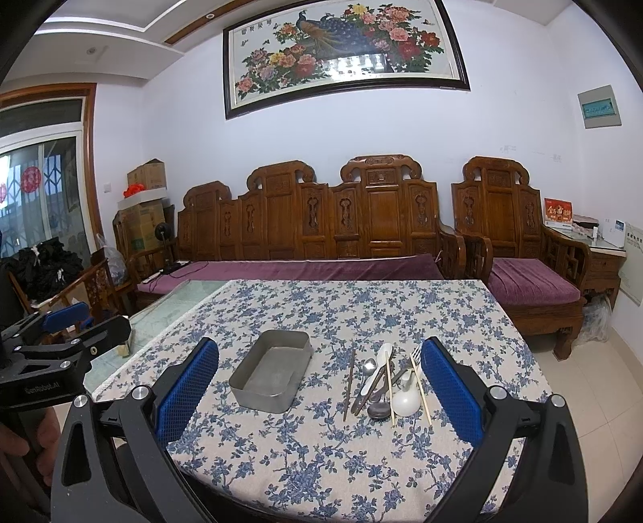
> At what distance from the camera does the surface at (248, 127) appear? I need it in centimeters.
About 159.9 centimetres.
> Answer this for the image: the surface at (231, 287) closer to the camera than the surface at (240, 265)? Return a boolean.
True
> Estimate how far from the lens the surface at (295, 388) is. I need it in centimeters.
About 45.6 centimetres.
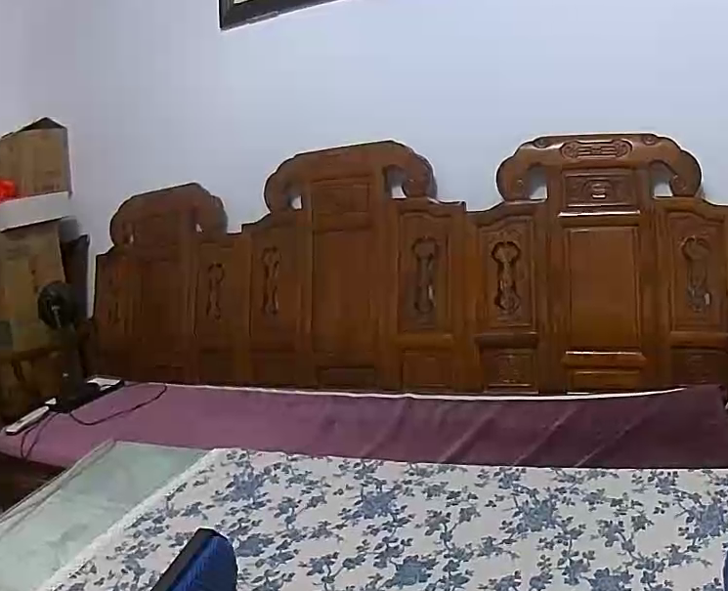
> At what distance from the camera does the surface at (496, 358) appear? I need it in centimeters.
About 151.1 centimetres.
> Answer this for the image: the surface at (345, 272) closer to the camera than the surface at (149, 72)? Return a boolean.
True
> Estimate how far from the lens the surface at (83, 180) is. I need it in centimeters.
About 220.1 centimetres.
